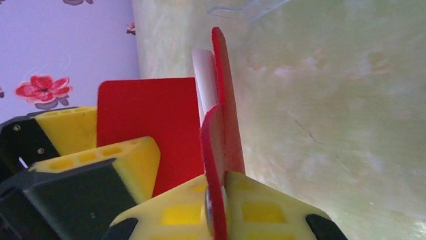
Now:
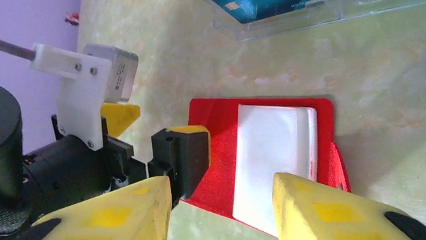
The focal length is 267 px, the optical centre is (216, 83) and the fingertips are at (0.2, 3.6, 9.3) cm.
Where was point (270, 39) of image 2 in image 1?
[284, 9]
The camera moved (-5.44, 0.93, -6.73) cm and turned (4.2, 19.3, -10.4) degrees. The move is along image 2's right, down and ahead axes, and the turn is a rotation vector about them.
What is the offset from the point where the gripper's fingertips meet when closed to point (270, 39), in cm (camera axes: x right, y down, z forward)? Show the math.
Same point in image 1: (284, 9)
Lens distortion: small
Without the rotation = (284, 9) rotated by (-4.2, -19.3, 10.4) degrees = (203, 37)
Parallax in x = 203 - 270 = -67 px
Pixels from centre = 203 - 216 = -13 px
Depth = (focal length × move right - pixels from centre × move ahead) / parallax = (267 × (-5.44) - (-13) × (-6.73)) / (-67) = (-1452.48 - 87.49) / (-67) = -1539.97 / (-67) = 23.0 cm
Right of the camera = (x - centre x) × depth / focal length = (270 - 216) × 23.0 / 267 = 4.7 cm
Down from the camera = (y - centre y) × depth / focal length = (39 - 83) × 23.0 / 267 = -3.8 cm
From the fingertips = (right, down, depth) - fingertips = (4.7, -3.8, 23.0) - (0.2, 3.6, 9.3) = (4.5, -7.4, 13.7) cm
Would closing now pinch that exact spot? no
